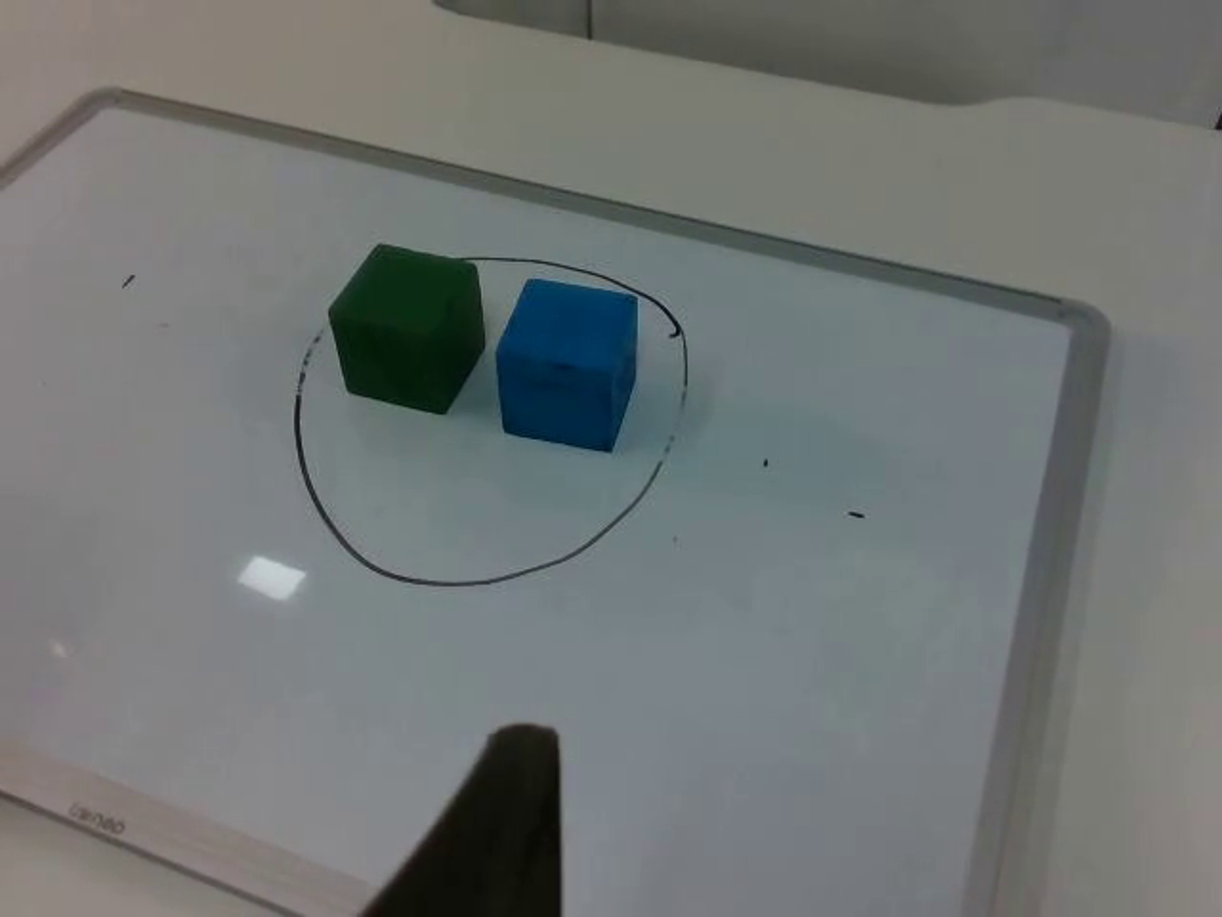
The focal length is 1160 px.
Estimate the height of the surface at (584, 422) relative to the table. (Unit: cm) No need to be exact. 2 cm
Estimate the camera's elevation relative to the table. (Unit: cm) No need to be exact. 37 cm
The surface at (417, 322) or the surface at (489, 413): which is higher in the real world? The surface at (417, 322)
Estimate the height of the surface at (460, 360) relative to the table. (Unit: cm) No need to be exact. 2 cm
